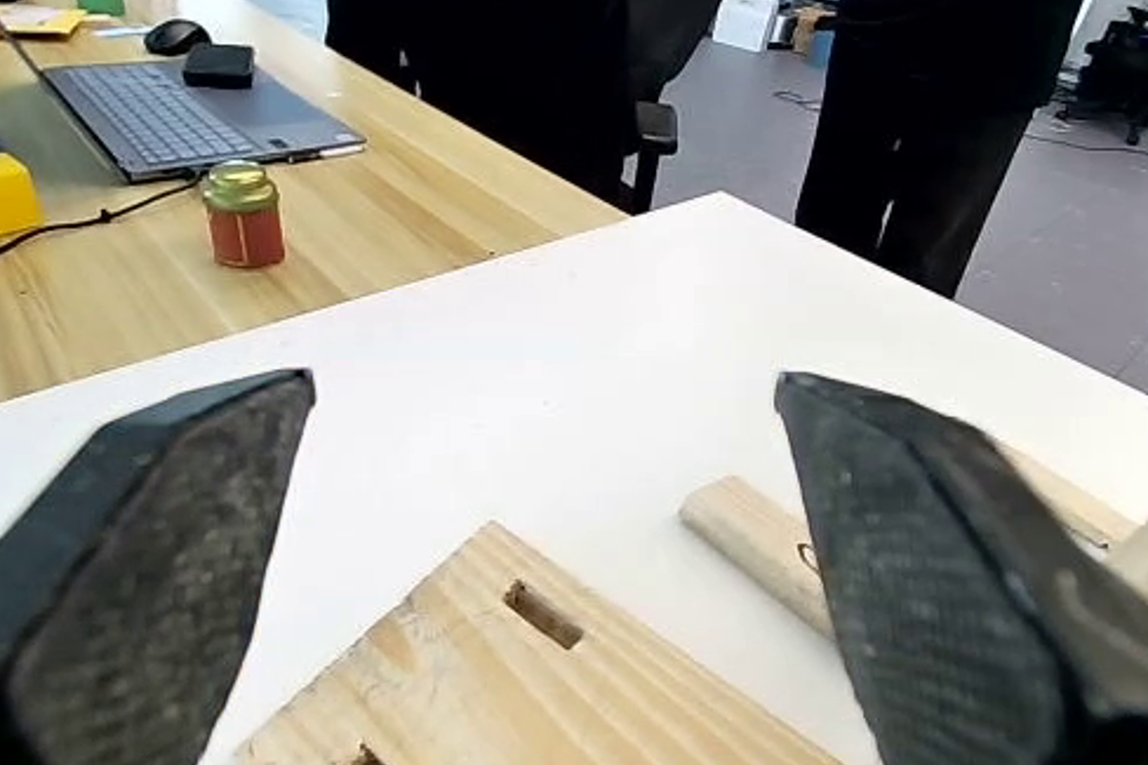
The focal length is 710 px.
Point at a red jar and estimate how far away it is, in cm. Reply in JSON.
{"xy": [241, 201], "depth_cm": 53.5}
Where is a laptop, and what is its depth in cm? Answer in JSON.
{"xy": [158, 125], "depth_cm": 72.8}
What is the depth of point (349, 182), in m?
0.696
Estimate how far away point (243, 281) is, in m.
0.544
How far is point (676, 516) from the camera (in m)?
0.386
